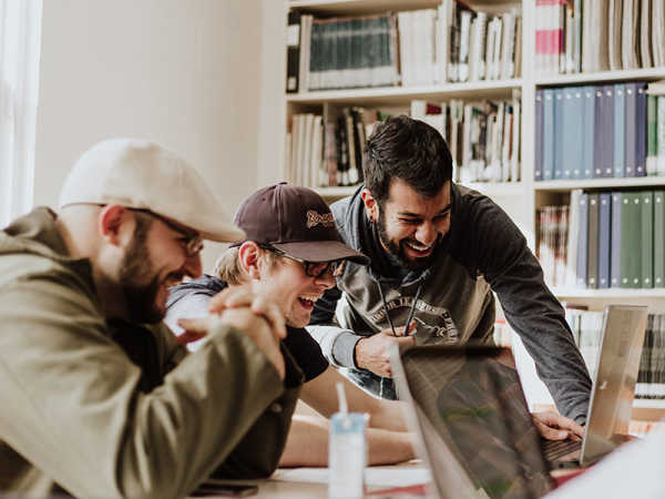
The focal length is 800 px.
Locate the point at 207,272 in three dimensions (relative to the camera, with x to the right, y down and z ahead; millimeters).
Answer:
(-476, 87, 3043)

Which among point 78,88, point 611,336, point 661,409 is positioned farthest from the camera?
point 661,409

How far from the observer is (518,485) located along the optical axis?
1165 millimetres

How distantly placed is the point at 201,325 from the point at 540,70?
2339 millimetres

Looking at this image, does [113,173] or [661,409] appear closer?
[113,173]

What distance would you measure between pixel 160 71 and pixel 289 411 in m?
1.82

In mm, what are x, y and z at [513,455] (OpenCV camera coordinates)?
(275, 312, 1211)

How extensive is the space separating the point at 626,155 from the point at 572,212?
28 centimetres

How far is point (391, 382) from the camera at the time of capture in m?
2.31

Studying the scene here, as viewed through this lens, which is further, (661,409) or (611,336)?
(661,409)

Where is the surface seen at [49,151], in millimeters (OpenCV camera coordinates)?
(-785, -272, 2209)

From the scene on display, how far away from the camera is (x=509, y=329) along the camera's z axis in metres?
3.03

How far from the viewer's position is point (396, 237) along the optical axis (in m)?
2.01

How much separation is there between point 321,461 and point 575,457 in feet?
1.42

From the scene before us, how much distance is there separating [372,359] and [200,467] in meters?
1.02

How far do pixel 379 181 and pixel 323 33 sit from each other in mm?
1526

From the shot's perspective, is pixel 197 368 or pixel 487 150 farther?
pixel 487 150

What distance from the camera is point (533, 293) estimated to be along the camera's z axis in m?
2.03

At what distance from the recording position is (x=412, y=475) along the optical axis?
4.30 feet

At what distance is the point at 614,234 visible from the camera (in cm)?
295

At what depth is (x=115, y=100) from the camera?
2.49m

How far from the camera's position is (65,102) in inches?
89.6

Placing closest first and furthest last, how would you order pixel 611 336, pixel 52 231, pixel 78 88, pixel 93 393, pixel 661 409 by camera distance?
pixel 93 393
pixel 52 231
pixel 611 336
pixel 78 88
pixel 661 409
